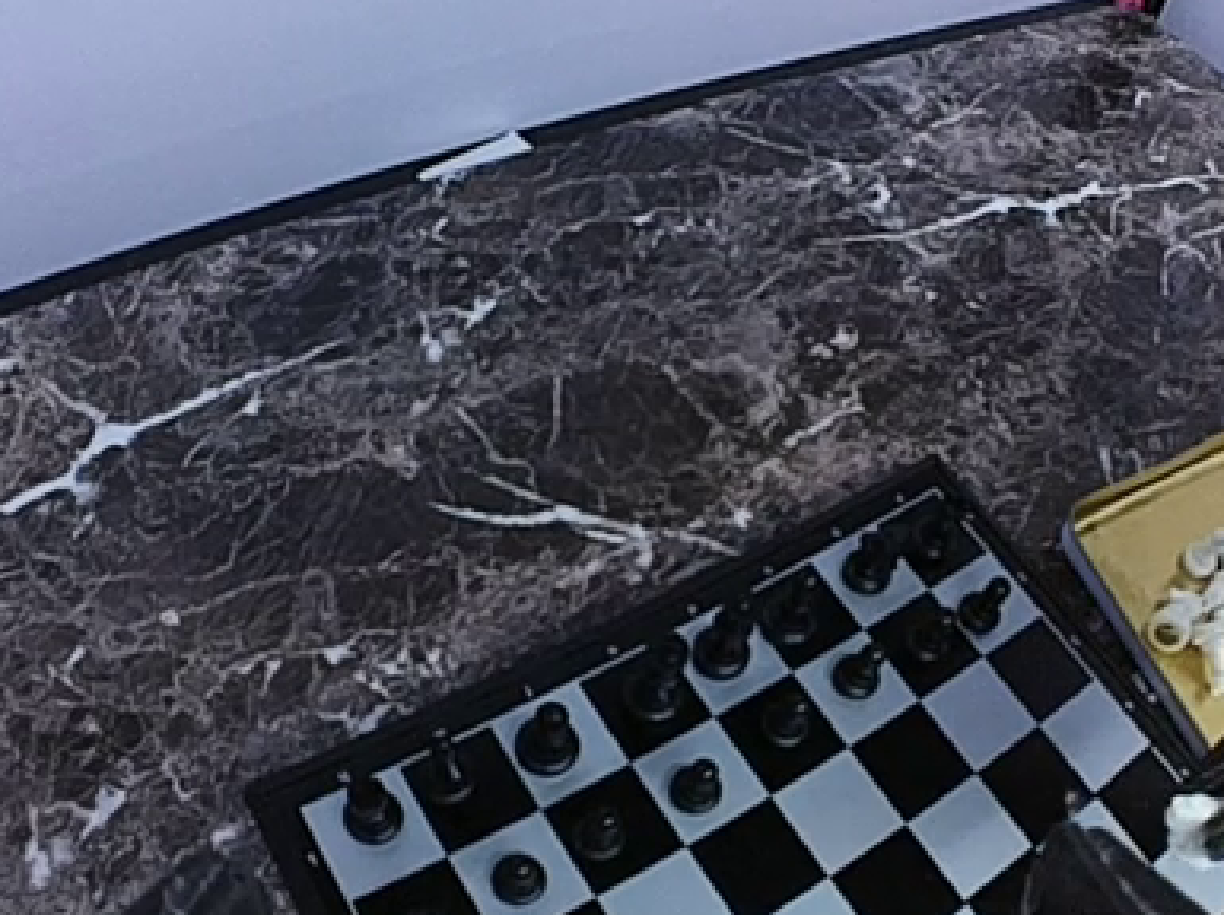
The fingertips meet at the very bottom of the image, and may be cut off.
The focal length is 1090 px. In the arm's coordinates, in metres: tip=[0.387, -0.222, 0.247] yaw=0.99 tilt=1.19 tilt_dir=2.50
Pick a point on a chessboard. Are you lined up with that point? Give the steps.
Chessboard: at (713, 843)
Spot straight below the gripper: below the image
Error right in the image: about 0.052 m
Error up in the image: about 0.075 m
Image right, in the arm's axes = (cos(yaw), sin(yaw)) = (cos(0.99), sin(0.99)) = (0.549, 0.836)
Image up, in the arm's axes = (-sin(yaw), cos(yaw)) = (-0.836, 0.549)
Move = error right * image right + error up * image up = 0.052 * (0.549, 0.836) + 0.075 * (-0.836, 0.549) = (-0.034, 0.085) m
Target = tip + move = (0.387, -0.222) + (-0.034, 0.085) = (0.353, -0.137) m
Distance to move = sqrt((-0.034)^2 + 0.085^2) = 0.092 m
Lined up (within 0.02 m)? 0.092 >= 0.02, so no
